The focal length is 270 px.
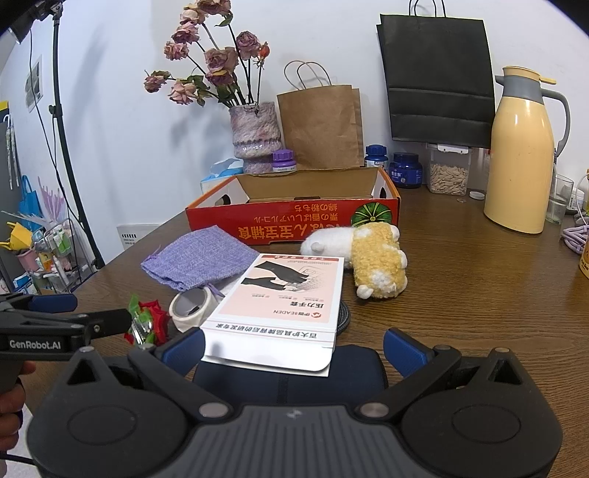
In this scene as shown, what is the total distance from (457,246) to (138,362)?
0.421 meters

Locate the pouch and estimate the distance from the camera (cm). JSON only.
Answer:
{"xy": [199, 257], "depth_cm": 32.7}

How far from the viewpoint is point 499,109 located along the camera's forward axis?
1.115ft

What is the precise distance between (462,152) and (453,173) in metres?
0.061

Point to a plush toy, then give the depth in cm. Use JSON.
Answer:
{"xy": [368, 261], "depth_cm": 27.0}

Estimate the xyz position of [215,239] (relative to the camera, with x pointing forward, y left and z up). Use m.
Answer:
(0.363, 0.110, 0.036)

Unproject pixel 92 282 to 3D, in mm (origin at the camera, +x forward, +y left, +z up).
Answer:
(389, 362, -30)

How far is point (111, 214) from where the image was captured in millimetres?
1181

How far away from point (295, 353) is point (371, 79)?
2.339ft

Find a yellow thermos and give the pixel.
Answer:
(523, 154)

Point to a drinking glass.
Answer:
(560, 199)

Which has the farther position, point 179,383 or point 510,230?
point 510,230

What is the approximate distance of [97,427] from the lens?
39 millimetres

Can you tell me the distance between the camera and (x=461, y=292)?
276 mm

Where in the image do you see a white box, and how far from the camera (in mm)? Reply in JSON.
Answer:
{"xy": [284, 309], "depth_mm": 206}

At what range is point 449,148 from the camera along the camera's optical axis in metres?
0.508

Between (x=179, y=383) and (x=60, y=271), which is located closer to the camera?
(x=179, y=383)

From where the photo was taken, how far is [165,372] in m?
0.069

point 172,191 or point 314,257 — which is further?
point 172,191

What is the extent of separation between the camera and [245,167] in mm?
720

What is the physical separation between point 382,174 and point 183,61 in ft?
2.564

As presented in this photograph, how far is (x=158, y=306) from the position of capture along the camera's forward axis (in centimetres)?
25.1
